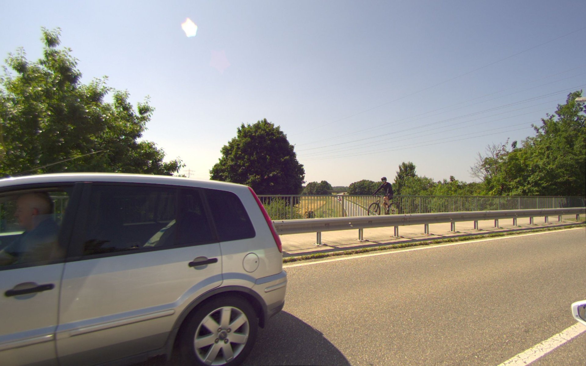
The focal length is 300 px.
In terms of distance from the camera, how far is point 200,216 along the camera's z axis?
102 inches

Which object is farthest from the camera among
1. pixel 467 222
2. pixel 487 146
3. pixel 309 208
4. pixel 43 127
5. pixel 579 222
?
pixel 487 146

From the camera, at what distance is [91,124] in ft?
31.9

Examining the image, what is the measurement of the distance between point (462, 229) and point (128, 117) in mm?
13054

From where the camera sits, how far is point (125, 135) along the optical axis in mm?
12534

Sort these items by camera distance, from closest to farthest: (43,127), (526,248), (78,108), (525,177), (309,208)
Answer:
1. (309,208)
2. (526,248)
3. (43,127)
4. (78,108)
5. (525,177)

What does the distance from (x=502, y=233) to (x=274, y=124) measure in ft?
114

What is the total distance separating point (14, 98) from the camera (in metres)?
9.85

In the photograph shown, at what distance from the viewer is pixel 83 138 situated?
992 cm

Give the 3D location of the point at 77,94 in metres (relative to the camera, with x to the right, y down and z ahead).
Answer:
(-7.96, -3.18, 10.98)

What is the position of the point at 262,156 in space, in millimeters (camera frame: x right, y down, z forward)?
(-4354, -3633, 40278)

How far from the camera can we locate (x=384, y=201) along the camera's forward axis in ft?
42.8

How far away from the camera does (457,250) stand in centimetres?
698

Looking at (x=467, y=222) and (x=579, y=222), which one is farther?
(x=579, y=222)

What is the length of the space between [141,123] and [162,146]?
2.15 m

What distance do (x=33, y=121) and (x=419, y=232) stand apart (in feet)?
41.6

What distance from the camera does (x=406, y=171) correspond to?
6468 centimetres

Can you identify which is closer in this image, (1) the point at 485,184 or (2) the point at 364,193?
(2) the point at 364,193

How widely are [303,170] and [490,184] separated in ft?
106

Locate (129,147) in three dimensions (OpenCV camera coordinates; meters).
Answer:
(-6.34, -1.39, 11.49)

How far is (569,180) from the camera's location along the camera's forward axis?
26.7 meters

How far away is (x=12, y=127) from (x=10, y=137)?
2695mm
